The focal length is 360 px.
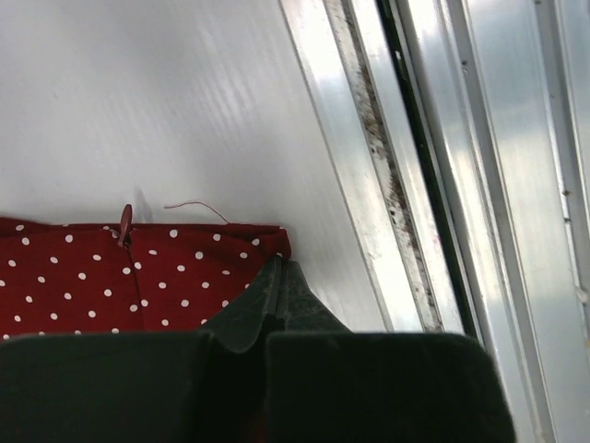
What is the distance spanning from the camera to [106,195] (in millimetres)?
149

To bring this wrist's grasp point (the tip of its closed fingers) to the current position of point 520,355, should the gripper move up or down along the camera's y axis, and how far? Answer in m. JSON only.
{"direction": "down", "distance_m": 0.042}

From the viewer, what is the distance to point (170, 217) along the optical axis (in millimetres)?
150

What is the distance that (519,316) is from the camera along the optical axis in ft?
0.508

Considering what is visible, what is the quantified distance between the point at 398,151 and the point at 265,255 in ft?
0.221

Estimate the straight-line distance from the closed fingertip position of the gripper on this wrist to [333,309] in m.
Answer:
0.031

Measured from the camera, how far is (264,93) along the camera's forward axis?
0.135 meters

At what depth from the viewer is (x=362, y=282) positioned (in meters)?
0.155

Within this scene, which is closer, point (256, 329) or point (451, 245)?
point (256, 329)

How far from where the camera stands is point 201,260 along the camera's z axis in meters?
0.151

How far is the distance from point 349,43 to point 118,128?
3.70 inches

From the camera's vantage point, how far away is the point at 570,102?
12.9 centimetres

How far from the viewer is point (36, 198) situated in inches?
5.93

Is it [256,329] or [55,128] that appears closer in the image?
[256,329]

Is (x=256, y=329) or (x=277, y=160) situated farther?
(x=277, y=160)

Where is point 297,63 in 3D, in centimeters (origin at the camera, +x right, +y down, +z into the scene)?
(0.0, -6.0, 13.2)

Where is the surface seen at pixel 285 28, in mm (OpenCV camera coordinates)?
(-4, -71, 128)

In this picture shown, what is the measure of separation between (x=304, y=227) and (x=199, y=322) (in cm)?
6.3

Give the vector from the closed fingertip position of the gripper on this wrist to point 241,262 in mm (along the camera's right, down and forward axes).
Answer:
(-18, -1, 3)

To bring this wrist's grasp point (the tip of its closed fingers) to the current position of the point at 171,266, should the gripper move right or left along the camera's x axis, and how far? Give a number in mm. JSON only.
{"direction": "left", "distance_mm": 47}

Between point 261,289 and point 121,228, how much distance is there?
0.078 metres

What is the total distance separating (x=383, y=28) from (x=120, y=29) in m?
0.096

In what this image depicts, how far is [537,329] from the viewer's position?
0.156m

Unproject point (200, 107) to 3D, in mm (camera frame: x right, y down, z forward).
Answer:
(-37, -46, 137)

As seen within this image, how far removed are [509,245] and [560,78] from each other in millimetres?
63
